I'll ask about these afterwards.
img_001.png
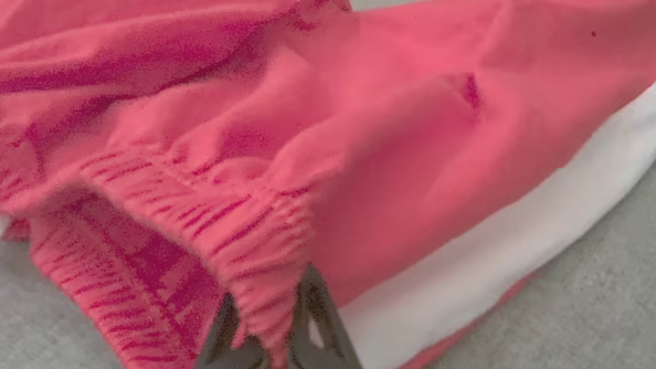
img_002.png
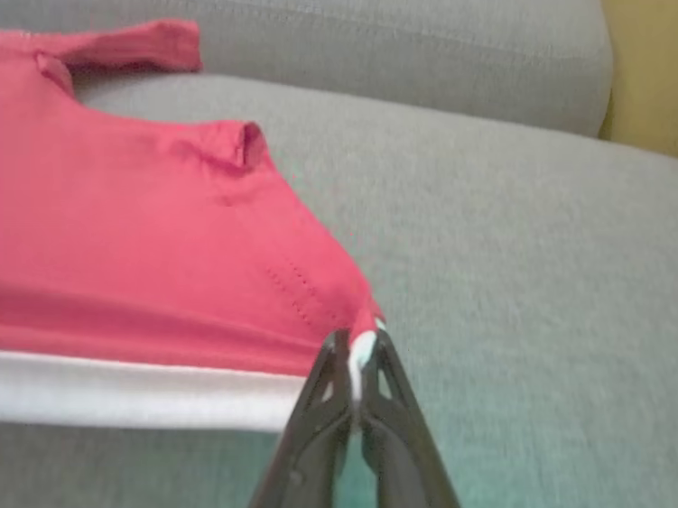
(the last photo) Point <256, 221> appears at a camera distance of 164mm.
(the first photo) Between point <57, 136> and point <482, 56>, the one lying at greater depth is point <482, 56>.
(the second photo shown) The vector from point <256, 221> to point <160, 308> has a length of 48mm.
